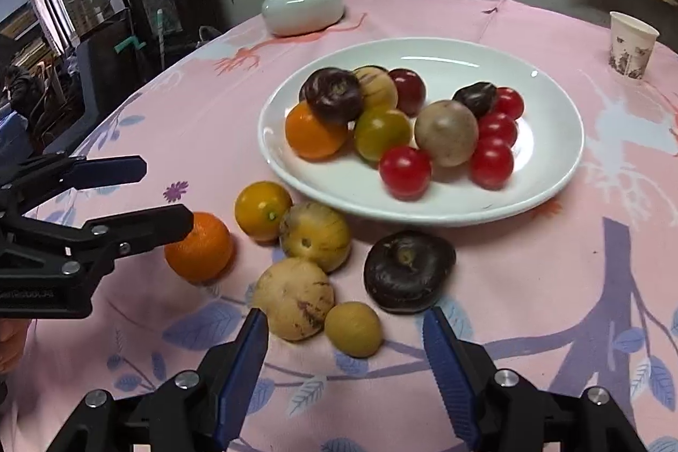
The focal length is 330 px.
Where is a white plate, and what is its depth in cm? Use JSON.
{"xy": [547, 150], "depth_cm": 20.9}
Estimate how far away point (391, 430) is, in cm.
13.3
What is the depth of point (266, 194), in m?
0.20
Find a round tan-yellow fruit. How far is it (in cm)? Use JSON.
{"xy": [293, 293], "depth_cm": 15.3}
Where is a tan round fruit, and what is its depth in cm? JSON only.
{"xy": [314, 232], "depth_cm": 17.6}
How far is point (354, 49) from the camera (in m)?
0.31
